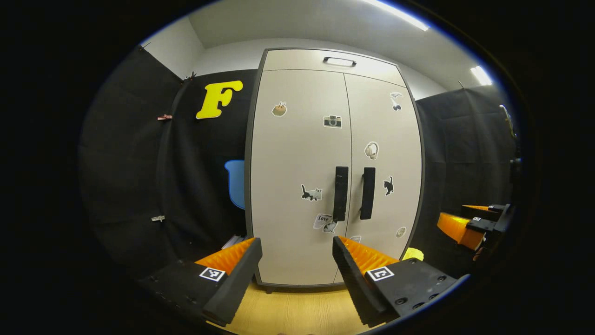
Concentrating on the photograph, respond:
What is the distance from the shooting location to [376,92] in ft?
1.13

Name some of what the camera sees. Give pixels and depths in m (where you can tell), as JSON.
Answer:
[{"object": "sticker", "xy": [321, 222], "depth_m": 0.350}, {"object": "wood-grain floor", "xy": [298, 312]}, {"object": "curved top handle", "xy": [340, 61], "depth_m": 0.351}]

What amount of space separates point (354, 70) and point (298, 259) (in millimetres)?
684

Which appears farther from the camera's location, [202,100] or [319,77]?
[202,100]

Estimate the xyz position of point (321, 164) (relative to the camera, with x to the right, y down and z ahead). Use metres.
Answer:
(0.062, -0.015, 0.348)

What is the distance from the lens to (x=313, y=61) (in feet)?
1.16

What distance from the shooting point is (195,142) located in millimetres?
713

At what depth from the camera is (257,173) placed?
349mm

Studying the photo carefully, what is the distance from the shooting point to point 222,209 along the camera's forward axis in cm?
72.9

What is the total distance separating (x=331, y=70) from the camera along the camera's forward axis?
0.35 m

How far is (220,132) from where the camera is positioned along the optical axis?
72.7cm

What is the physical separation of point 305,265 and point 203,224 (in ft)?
2.29

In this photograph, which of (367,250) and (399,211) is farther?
(399,211)

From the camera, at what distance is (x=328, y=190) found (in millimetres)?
348

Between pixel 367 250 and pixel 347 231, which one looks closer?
pixel 367 250

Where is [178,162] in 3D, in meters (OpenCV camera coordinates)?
(-0.704, -0.048, 0.687)

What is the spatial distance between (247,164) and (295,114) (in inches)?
7.29

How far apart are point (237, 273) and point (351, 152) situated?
0.35 m
